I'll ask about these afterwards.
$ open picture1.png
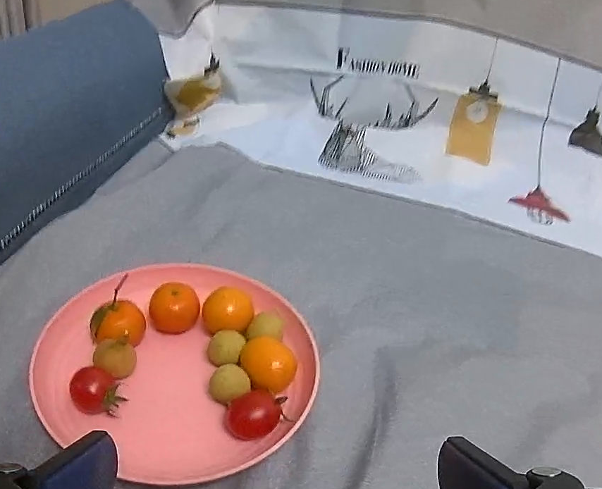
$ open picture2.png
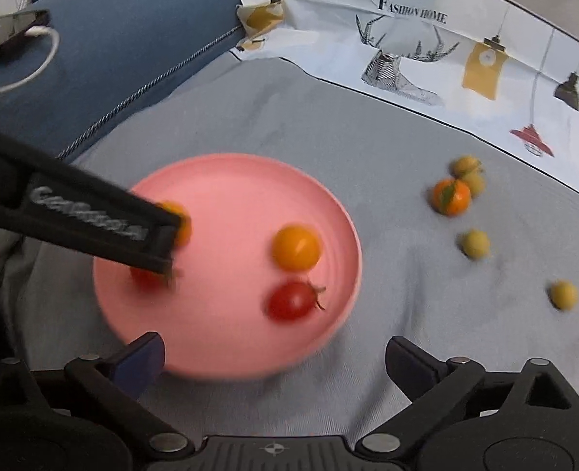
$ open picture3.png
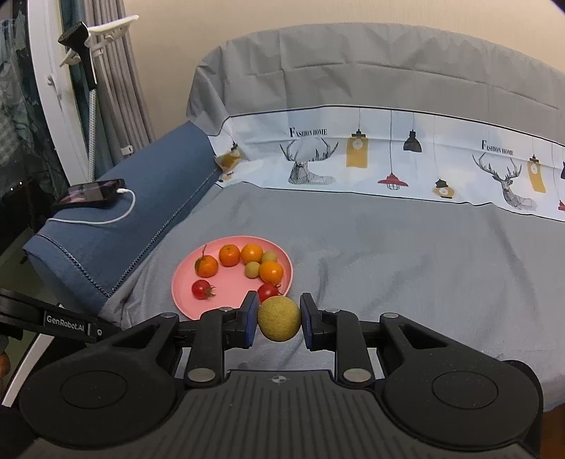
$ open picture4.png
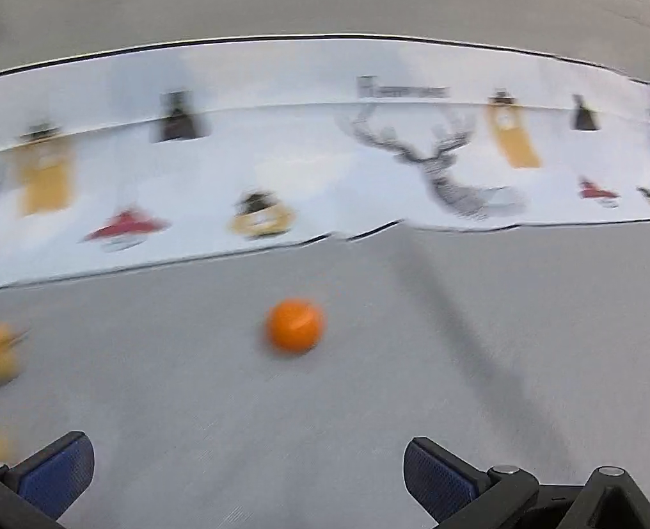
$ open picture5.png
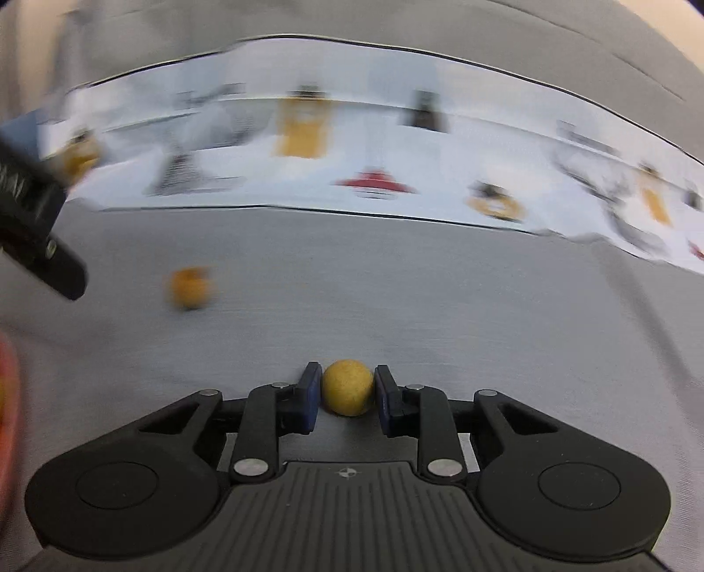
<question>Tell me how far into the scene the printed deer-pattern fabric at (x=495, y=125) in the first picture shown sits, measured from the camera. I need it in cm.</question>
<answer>roughly 67.4 cm</answer>
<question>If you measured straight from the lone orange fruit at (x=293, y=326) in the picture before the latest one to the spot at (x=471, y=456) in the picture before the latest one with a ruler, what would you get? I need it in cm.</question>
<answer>roughly 14.7 cm</answer>
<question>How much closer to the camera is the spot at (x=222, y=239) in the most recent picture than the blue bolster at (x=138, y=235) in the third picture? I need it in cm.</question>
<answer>18.9 cm</answer>
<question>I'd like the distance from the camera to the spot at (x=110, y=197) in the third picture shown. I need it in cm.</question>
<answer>roughly 39.1 cm</answer>
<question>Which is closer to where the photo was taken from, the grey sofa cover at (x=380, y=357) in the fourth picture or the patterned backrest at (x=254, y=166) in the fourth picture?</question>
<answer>the grey sofa cover</answer>
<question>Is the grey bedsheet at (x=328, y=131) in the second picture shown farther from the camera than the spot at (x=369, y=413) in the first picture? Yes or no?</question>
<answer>yes</answer>
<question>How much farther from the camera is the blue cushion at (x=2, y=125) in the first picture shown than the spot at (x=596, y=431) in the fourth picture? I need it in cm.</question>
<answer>12.9 cm</answer>
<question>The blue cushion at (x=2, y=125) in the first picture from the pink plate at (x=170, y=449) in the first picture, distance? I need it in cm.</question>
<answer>roughly 31.1 cm</answer>
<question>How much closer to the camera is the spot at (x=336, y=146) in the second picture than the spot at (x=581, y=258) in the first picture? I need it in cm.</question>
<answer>14.3 cm</answer>
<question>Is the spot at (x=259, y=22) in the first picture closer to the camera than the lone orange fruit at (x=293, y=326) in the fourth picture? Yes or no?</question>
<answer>no</answer>
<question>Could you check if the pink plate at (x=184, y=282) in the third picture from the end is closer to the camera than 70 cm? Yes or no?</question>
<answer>yes</answer>
